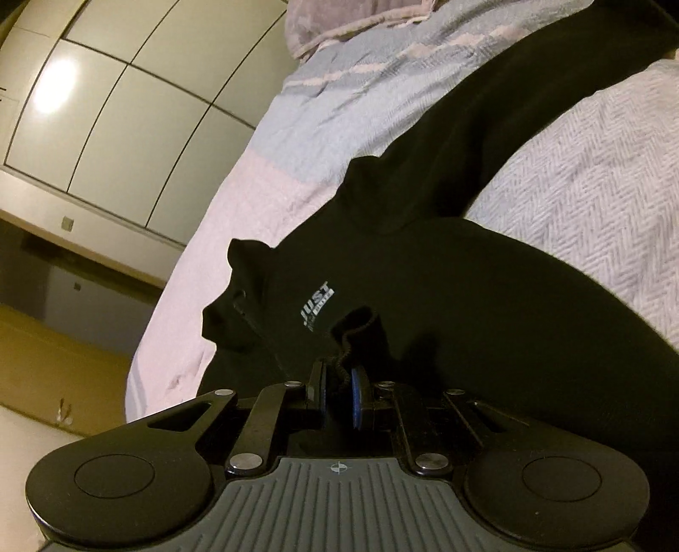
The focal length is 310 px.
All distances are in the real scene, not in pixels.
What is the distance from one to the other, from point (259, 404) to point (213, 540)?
5.0 centimetres

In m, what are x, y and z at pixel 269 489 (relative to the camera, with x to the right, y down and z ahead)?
(-0.011, 0.035, 0.050)

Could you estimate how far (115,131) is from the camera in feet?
4.214

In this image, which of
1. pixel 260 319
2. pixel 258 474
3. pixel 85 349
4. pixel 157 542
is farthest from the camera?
pixel 85 349

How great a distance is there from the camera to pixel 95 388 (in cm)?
169.7

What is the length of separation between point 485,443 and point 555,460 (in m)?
0.018

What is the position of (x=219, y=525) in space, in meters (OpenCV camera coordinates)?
(-0.018, 0.037, 0.040)

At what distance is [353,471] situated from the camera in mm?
56

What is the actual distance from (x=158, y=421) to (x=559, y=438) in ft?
0.333

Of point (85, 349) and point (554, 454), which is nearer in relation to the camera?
point (554, 454)

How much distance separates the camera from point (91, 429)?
1.480m

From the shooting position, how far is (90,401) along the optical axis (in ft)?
5.258

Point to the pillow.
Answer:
[339, 21]

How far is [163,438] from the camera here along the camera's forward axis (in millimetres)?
61

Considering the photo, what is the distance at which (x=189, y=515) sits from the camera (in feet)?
0.133

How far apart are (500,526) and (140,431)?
7.9 centimetres

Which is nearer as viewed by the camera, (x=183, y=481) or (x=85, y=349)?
(x=183, y=481)

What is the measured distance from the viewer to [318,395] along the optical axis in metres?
0.099
